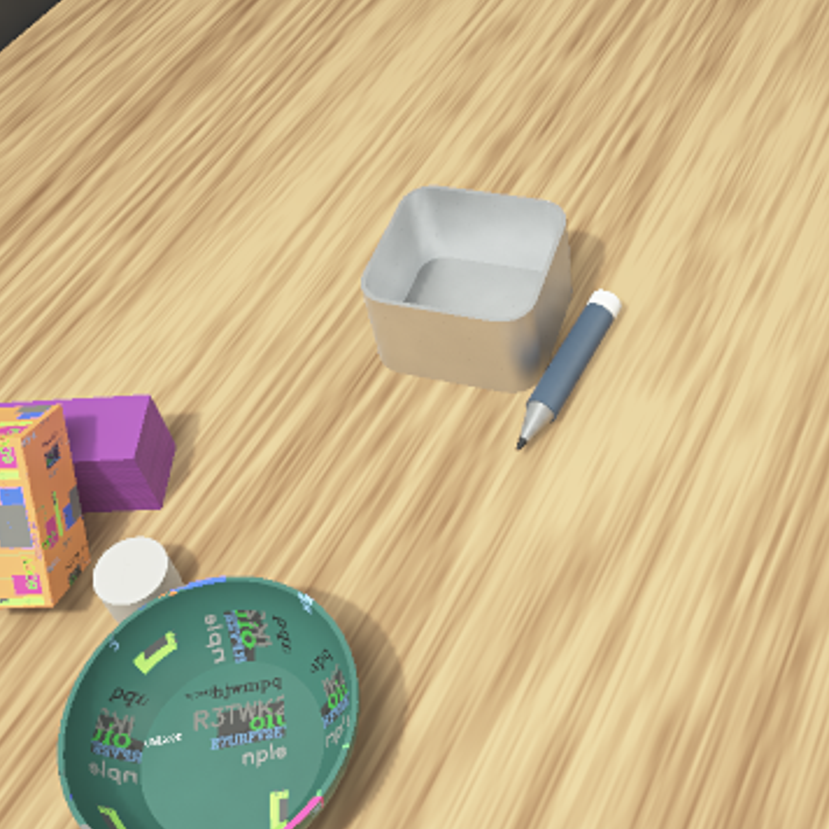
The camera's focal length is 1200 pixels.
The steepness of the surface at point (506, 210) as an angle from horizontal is 89°.
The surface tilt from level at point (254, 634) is 53°.
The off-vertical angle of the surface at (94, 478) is 0°.
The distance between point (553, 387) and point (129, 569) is 23.7 centimetres.
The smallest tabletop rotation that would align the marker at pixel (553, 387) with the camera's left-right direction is 60°.
